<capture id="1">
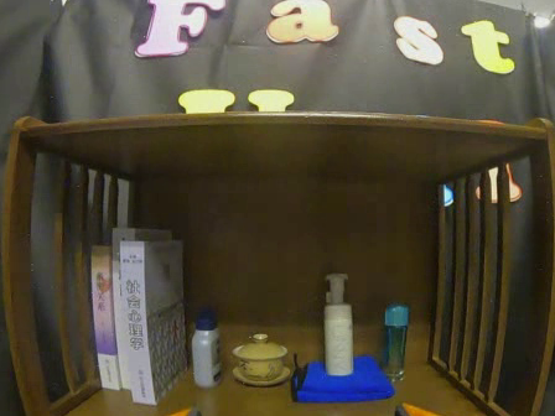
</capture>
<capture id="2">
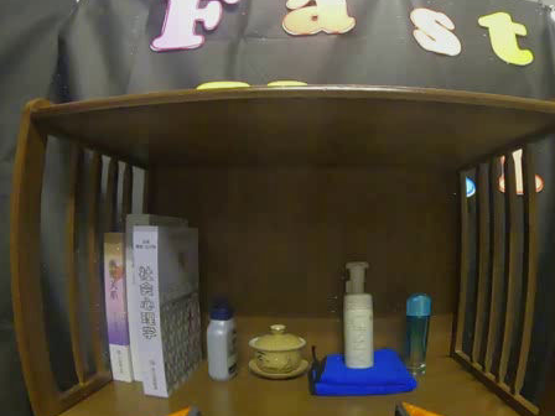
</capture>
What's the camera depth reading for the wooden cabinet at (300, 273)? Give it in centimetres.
66.2
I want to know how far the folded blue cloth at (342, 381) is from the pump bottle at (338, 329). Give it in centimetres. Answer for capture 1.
9.3
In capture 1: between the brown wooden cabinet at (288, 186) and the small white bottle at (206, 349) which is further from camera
brown wooden cabinet
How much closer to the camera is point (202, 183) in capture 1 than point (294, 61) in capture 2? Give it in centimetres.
46.4
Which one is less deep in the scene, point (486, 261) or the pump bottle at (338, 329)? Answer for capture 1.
point (486, 261)
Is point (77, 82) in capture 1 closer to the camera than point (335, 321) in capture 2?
Nope.
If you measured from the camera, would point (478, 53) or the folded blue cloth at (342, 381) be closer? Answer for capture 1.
folded blue cloth at (342, 381)
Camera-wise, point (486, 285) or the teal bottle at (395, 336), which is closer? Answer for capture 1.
point (486, 285)
